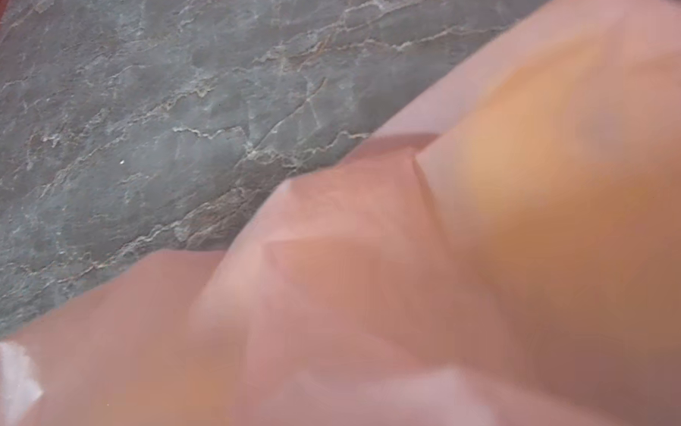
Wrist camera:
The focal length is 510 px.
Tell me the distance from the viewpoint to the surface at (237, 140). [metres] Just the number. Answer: 0.242
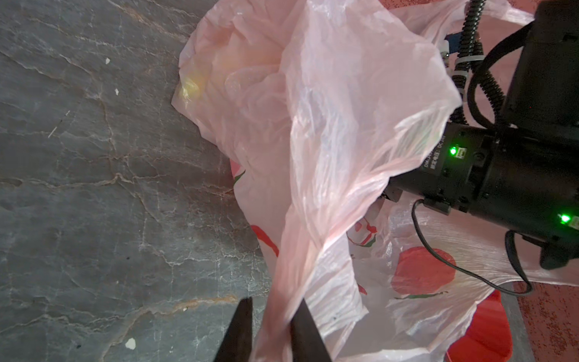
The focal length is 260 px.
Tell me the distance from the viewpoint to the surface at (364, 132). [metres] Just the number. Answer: 0.101
